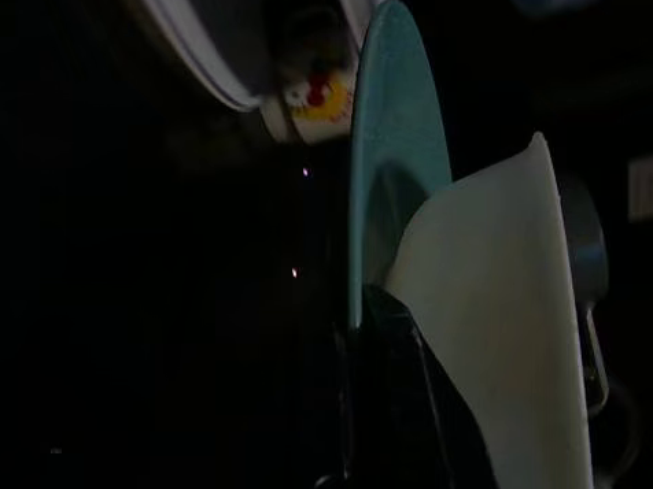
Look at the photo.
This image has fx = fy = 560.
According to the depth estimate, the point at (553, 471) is 0.11 m from the camera.
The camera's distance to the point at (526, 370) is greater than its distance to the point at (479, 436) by 0.05 m.
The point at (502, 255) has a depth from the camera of 0.14 m.
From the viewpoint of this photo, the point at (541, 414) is 0.11 m away.
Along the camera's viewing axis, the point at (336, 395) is 0.08 m out.
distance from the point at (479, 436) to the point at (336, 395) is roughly 0.02 m
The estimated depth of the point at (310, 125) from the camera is 0.47 m.
